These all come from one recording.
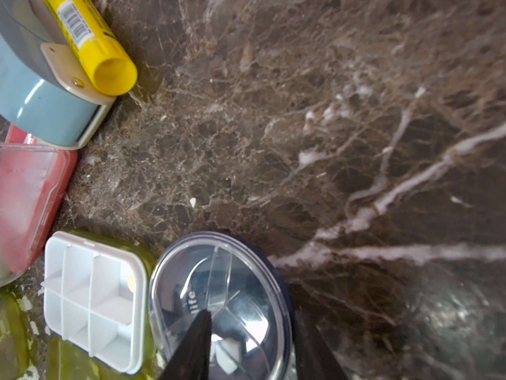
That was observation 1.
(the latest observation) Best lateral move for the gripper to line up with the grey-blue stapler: left.
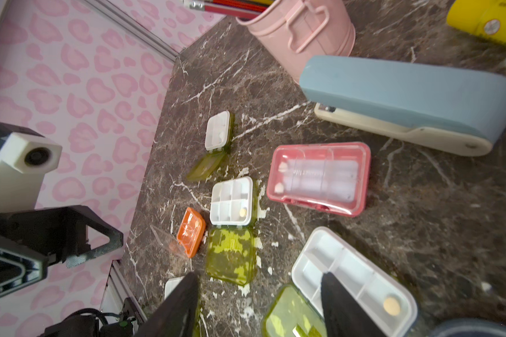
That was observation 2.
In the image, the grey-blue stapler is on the right.
